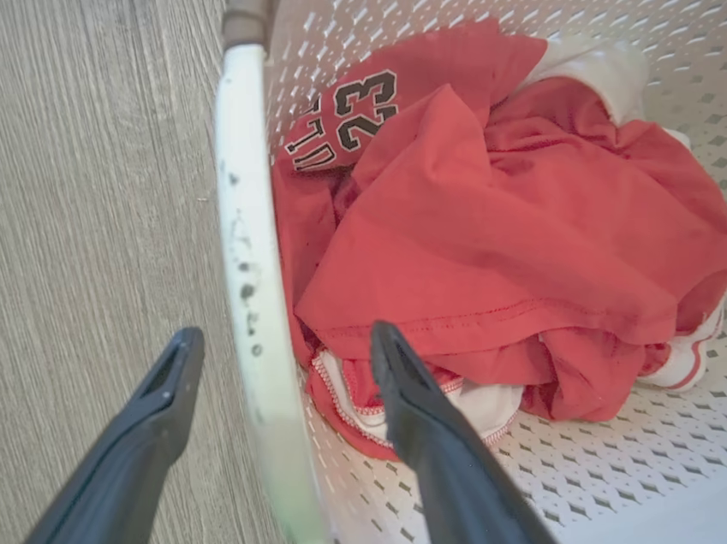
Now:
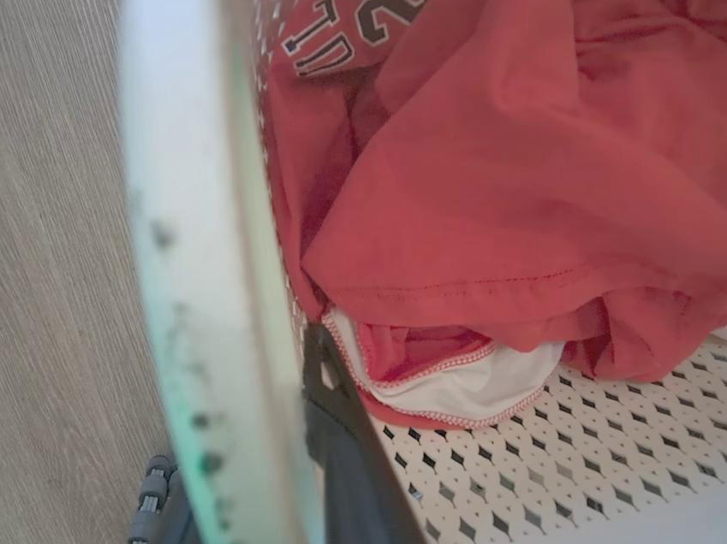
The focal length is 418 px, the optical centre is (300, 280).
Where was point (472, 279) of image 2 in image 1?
moved
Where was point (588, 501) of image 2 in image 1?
out of view
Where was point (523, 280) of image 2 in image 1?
moved
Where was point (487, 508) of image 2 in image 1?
out of view
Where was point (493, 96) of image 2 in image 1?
moved
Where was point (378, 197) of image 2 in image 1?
moved
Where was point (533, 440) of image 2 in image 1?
out of view
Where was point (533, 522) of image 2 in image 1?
out of view
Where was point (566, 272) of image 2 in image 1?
moved
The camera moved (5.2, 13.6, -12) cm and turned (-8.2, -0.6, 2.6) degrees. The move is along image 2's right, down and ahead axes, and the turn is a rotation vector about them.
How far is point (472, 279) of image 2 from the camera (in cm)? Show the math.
Match in image 1: it moved, so can't triangulate
Depth by eye: about 13.9 cm
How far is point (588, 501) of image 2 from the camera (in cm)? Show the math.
Match in image 1: out of view, so can't triangulate
Depth by eye: about 14.6 cm
